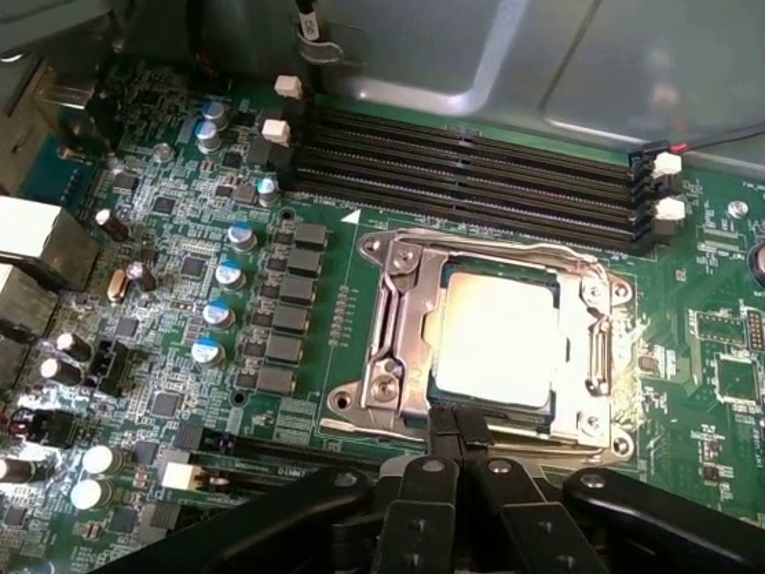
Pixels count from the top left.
For the cpu at [502, 337], the width is 4.1 centimetres.
The green motherboard at [742, 351] lies at roughly 19.9 centimetres from the camera.
From the lens, the cpu at [502, 337] is about 18.1 centimetres away.
The range from the camera to the metal-framed socket at [385, 351] is 17.7 centimetres.
